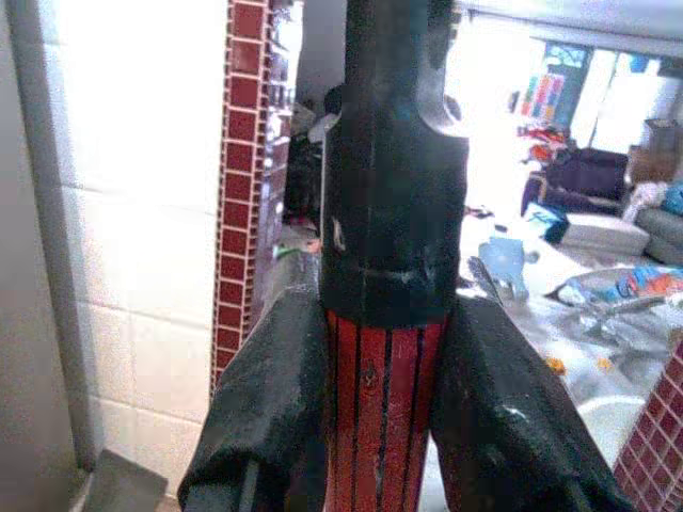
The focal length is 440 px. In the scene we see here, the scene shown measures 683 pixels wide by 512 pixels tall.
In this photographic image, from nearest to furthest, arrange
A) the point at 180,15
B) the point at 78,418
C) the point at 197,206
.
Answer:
the point at 180,15 → the point at 197,206 → the point at 78,418

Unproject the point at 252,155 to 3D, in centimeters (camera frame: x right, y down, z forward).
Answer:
(-14.2, -15.0, 66.2)

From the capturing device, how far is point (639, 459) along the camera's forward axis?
3.042 feet

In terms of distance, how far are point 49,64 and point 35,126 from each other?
10.9 centimetres

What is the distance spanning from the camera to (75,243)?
817mm

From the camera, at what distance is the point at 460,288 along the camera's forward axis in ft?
0.244

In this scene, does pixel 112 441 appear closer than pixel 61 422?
No

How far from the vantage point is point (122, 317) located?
86.1cm

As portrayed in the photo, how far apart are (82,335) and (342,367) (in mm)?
1000

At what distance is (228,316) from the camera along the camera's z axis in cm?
79.4

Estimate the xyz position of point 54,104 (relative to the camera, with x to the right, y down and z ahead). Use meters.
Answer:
(-0.476, -0.245, 0.710)

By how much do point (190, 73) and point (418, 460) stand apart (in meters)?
0.687

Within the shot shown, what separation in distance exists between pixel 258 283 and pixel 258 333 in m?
0.754

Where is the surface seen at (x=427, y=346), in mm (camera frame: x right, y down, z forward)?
(13, 15, 69)

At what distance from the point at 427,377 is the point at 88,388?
1087 millimetres

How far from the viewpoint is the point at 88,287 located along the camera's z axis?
0.849m

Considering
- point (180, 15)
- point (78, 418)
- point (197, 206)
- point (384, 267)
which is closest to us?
point (384, 267)

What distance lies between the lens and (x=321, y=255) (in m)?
0.071

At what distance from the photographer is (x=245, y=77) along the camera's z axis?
62.3cm

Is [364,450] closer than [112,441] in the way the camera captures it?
Yes

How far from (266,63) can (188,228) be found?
12.19 inches

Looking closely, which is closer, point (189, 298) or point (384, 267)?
point (384, 267)

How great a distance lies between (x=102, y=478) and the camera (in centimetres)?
96.4
